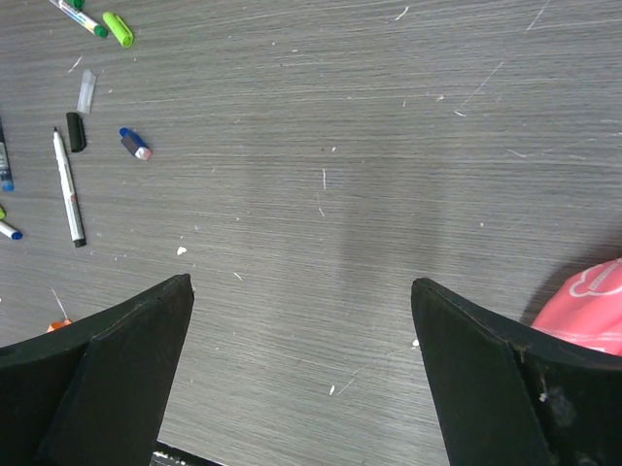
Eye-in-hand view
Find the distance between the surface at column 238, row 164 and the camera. It's roughly 33.6cm from the lens.
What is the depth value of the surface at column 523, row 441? Somewhere near 7.3cm.
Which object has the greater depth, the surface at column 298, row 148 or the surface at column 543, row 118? It's the surface at column 298, row 148.
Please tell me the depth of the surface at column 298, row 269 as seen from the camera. Around 31.8cm.
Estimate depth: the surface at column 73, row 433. Close to 7.4cm.
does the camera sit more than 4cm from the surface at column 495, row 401 yes
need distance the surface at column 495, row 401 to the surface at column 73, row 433 approx 8.8cm
